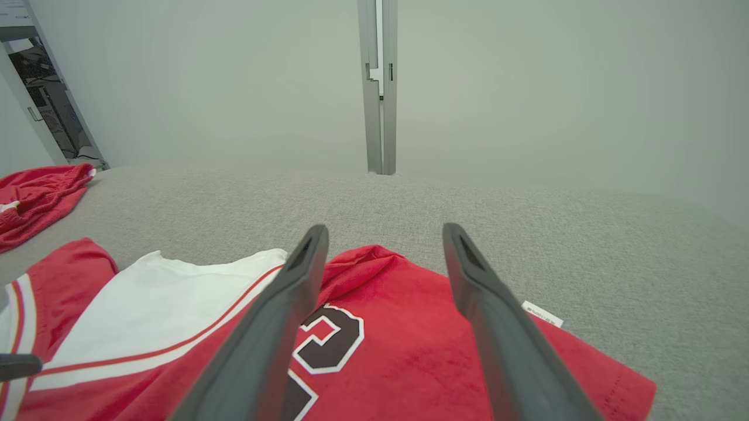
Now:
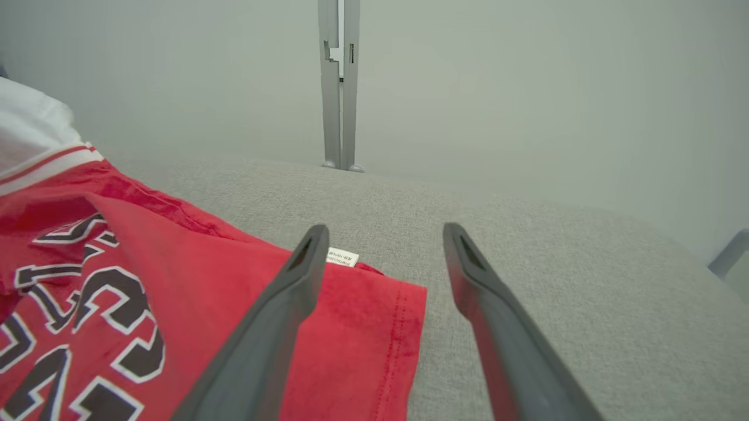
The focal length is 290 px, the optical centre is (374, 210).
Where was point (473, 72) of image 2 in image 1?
[505, 78]
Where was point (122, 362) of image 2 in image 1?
hidden
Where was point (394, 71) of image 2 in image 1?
[430, 84]
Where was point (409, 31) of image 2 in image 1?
[443, 47]
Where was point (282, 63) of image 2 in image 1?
[327, 86]
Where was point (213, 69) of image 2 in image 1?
[266, 97]
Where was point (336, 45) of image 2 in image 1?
[376, 66]
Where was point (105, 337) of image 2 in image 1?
hidden
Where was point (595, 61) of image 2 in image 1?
[624, 57]
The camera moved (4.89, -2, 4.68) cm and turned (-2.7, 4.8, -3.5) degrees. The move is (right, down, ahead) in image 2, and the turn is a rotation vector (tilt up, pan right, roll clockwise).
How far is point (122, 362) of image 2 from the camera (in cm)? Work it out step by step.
Same point in image 1: hidden, so can't triangulate
Depth: about 14.4 cm
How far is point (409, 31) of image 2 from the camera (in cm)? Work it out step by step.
Same point in image 1: (443, 47)
Lens distortion: small
With the camera's turn undone = (443, 47) rotated by (2.7, -4.8, 3.5) degrees = (430, 36)
Shift in x = 430 - 409 = 21 px
Pixels from centre = 430 - 374 = 56 px
Depth = (focal length * move right - pixels from centre * move ahead) / shift = (290 * 4.89 - 56 * 4.68) / 21 = (1418.1 - 262.08) / 21 = 1156.02 / 21 = 55.0 cm
